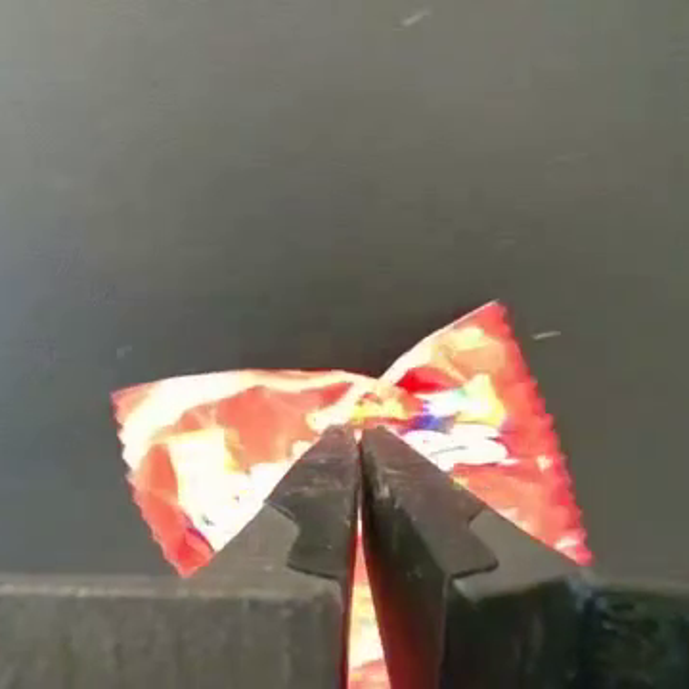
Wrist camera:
**Give the fingertip-relative position of the red candy packet, gripper frame.**
That's 0.026 metres left, 0.002 metres up and 0.006 metres forward.

